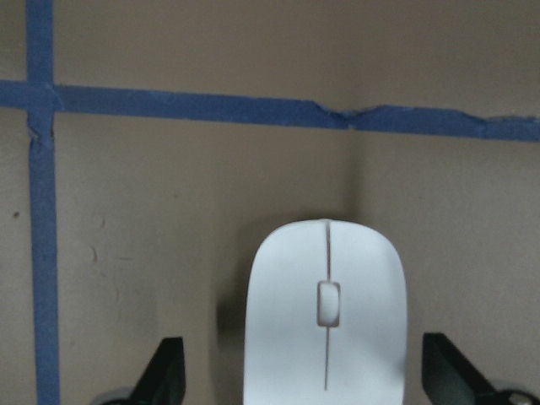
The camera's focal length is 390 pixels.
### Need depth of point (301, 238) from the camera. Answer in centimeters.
around 13.9 centimeters

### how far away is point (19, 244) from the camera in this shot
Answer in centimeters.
around 15.6 centimeters

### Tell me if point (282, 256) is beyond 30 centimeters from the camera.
no

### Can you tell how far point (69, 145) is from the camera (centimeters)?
around 15.0 centimeters

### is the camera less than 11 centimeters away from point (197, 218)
no

